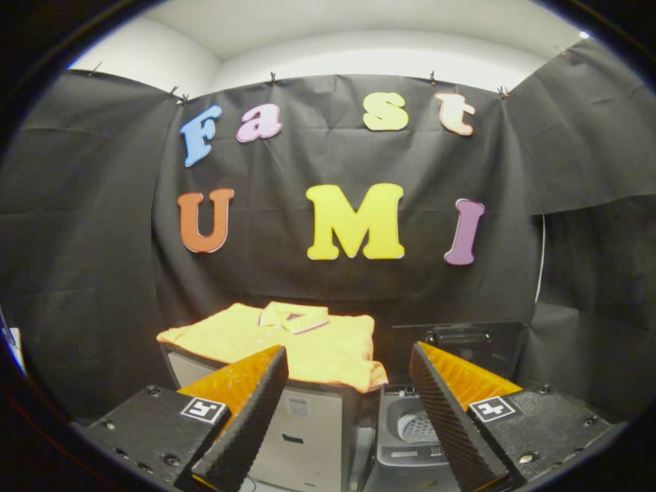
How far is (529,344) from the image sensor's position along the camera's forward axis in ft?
2.08

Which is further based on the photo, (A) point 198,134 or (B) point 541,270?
(A) point 198,134

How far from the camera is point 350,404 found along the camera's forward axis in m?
0.30

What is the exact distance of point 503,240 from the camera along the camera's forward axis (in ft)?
2.51

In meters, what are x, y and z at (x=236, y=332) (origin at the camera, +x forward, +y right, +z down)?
(0.450, -0.192, 0.201)

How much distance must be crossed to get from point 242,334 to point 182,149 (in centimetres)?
108.9

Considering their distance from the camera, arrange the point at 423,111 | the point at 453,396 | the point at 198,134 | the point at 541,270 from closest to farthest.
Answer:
the point at 453,396, the point at 541,270, the point at 423,111, the point at 198,134

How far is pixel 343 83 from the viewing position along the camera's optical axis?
0.85 meters

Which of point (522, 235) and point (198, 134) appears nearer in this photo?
point (522, 235)

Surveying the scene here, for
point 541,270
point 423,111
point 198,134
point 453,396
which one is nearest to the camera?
point 453,396

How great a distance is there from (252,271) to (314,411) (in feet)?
2.34

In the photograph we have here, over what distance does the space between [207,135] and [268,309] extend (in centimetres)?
95.7

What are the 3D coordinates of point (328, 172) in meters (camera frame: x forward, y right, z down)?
(0.858, -0.004, -0.305)

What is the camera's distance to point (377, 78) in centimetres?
83.2

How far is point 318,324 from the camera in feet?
1.70

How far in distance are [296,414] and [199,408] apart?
1.193 ft

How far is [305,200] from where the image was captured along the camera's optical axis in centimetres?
87.6

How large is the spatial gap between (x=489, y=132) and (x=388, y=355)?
104.3 cm

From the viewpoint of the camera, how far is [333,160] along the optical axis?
2.806ft

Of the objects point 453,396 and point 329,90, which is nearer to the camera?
point 453,396

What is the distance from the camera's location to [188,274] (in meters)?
1.00

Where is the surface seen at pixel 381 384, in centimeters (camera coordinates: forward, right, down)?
(31.3, 7.6, 24.4)

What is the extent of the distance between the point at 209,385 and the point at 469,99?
1.28 metres
